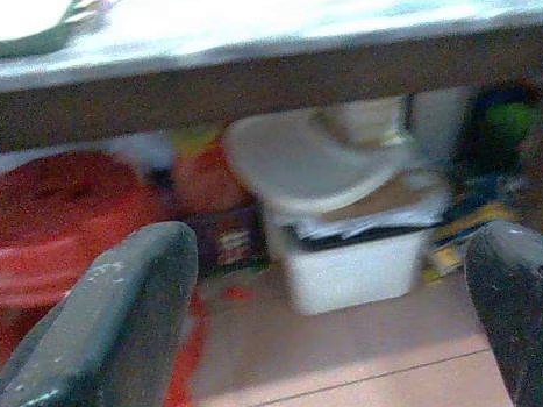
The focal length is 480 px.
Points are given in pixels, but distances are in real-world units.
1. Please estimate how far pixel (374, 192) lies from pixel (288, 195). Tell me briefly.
~19.0 cm
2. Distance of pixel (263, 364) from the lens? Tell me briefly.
That's 97.5 cm.
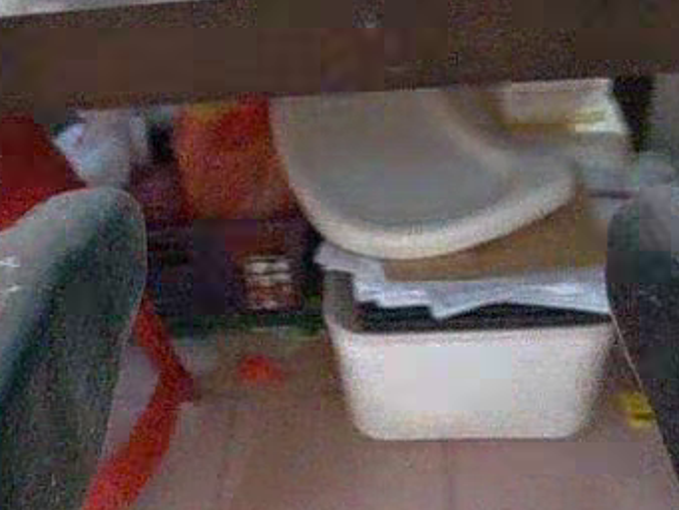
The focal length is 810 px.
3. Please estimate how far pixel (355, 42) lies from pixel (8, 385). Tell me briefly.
~39.4 cm
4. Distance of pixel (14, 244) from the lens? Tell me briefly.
That's 7.9 cm.
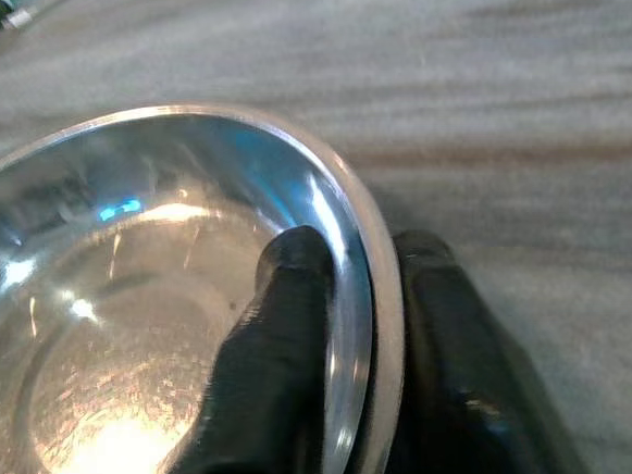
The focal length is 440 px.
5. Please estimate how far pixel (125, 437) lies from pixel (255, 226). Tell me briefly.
~6.6 cm
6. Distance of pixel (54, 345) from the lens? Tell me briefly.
That's 13.8 cm.
